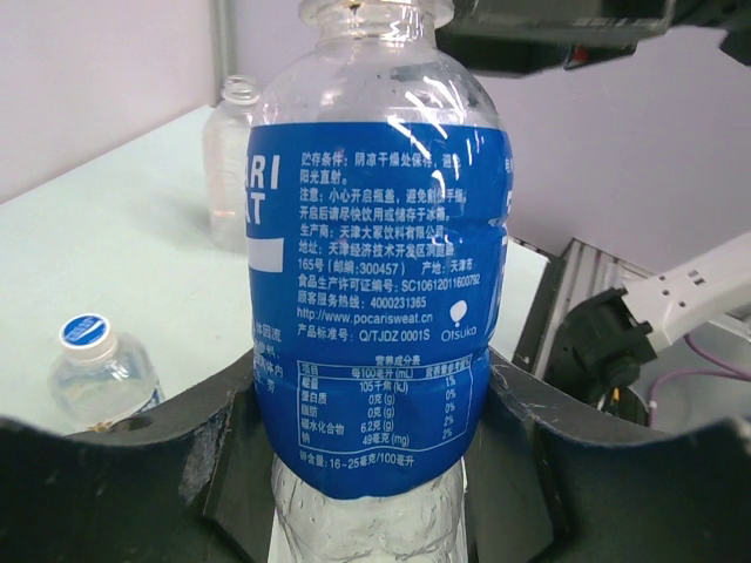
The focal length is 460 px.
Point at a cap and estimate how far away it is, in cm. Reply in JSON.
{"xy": [87, 337], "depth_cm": 29.5}
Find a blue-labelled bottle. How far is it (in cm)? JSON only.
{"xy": [379, 187], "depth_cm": 7.9}
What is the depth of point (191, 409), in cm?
8.5
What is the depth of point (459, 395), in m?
0.094
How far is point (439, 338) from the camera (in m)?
0.088
